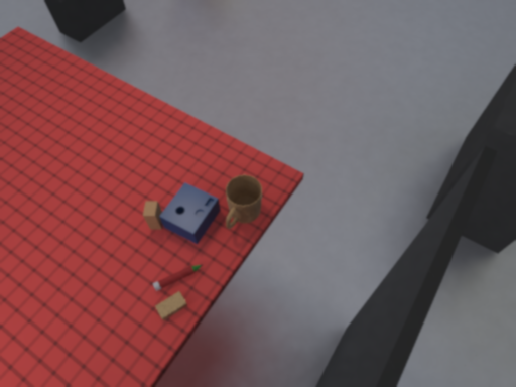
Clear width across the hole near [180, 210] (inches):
0.8
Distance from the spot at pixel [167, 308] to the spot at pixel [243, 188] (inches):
12.1
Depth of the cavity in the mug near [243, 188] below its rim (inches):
3.1
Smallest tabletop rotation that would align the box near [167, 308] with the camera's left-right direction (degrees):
34
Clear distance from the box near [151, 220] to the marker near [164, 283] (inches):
4.5
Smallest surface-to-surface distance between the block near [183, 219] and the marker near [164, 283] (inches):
2.0
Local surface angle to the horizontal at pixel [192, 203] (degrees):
0
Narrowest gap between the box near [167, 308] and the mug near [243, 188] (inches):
6.4
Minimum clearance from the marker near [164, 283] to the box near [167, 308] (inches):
1.0
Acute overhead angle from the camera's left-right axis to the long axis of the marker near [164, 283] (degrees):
27
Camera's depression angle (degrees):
58
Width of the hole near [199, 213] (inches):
0.8
